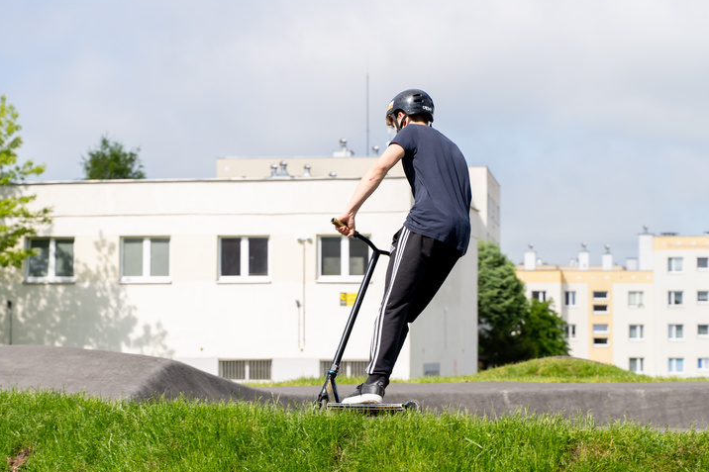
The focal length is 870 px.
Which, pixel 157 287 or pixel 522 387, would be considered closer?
pixel 522 387

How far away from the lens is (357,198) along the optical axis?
4857 millimetres

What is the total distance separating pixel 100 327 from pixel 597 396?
28.6 metres

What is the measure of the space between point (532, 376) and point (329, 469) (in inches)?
469

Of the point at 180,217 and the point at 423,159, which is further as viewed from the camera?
the point at 180,217

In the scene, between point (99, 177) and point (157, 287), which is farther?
point (99, 177)

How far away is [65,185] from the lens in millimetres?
33620

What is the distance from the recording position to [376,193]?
31.9 m

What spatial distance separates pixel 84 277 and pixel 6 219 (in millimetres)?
3639

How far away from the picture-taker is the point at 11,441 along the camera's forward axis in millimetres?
4702

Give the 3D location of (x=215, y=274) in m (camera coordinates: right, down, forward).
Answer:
(-5.19, 1.44, 32.55)

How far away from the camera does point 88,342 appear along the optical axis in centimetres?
3312

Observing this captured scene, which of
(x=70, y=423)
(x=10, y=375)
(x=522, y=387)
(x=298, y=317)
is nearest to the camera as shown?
(x=70, y=423)

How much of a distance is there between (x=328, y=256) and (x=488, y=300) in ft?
144

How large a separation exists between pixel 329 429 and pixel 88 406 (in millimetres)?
1603

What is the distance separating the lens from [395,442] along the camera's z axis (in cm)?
401

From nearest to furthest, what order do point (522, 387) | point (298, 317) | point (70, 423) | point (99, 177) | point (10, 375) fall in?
point (70, 423) < point (10, 375) < point (522, 387) < point (298, 317) < point (99, 177)

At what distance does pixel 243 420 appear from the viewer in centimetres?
442

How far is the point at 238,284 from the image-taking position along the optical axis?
32.5 meters

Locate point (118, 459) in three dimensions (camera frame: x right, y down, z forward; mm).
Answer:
(-1166, 1105, 4317)

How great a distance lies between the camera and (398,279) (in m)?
4.89

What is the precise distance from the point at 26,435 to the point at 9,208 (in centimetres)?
2608

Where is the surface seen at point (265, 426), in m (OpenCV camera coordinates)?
(-0.44, 0.94, 4.29)
